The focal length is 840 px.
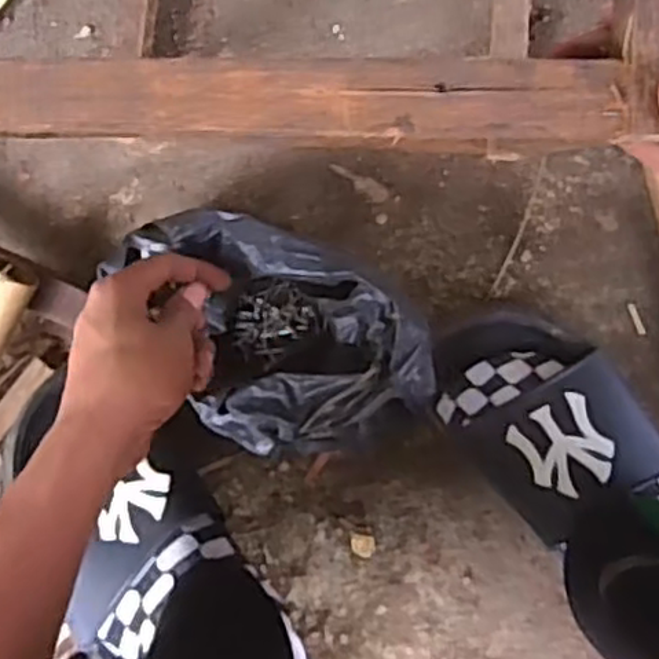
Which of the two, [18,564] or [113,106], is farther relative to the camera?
[18,564]

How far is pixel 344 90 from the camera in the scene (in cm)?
29.4

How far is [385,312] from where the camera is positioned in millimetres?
498

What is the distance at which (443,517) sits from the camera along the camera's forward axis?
2.022 feet

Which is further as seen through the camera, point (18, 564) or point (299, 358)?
point (299, 358)

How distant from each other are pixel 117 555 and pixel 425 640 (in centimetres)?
22.1

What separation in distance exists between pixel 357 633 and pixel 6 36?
19.72 inches

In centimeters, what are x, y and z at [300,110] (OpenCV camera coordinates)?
(-1.1, -8.0, 29.5)

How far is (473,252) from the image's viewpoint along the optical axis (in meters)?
0.595

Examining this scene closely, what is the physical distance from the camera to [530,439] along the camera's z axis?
0.540m

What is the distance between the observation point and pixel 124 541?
538mm

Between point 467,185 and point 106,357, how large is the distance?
0.284 metres

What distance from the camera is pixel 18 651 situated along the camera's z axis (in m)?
0.386

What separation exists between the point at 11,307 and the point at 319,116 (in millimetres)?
324

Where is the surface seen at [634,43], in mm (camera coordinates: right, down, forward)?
(104, -98, 281)

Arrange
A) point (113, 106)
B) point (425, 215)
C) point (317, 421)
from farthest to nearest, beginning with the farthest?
point (425, 215) → point (317, 421) → point (113, 106)

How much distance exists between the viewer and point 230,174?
0.599 m

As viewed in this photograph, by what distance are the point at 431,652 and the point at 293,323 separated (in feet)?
0.788

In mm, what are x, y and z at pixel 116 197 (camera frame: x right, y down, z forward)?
(-159, -99, 606)

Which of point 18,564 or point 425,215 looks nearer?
point 18,564

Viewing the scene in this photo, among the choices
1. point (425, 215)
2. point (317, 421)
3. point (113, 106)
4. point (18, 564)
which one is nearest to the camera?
point (113, 106)

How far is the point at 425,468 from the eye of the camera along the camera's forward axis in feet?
2.014

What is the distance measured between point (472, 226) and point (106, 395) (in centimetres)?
28.9
